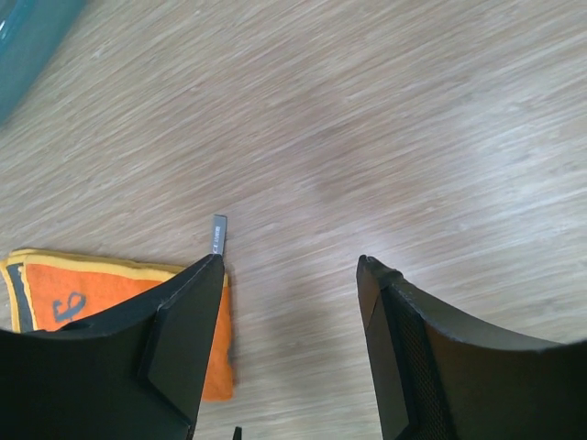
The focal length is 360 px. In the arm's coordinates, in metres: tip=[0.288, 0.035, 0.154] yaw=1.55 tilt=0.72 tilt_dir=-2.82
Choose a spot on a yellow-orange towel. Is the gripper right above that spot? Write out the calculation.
Yellow-orange towel: at (56, 288)
Where the gripper would land: (343, 207)
Gap right in the image ≈ -0.289 m
Gap up in the image ≈ -0.097 m
Image right, in the arm's axes = (cos(yaw), sin(yaw)) = (cos(1.55), sin(1.55)) = (0.021, 1.000)
Image up, in the arm's axes = (-sin(yaw), cos(yaw)) = (-1.000, 0.021)
Move = gap right · image right + gap up · image up = -0.289 · (0.021, 1.000) + (-0.097) · (-1.000, 0.021) = (0.091, -0.291) m
Goal = tip + move = (0.288, 0.035) + (0.091, -0.291) = (0.379, -0.256) m
Length of the move = √(0.091² + (-0.291)²) = 0.305 m
Lined up (within 0.02 m)? 0.305 ≥ 0.02, so no
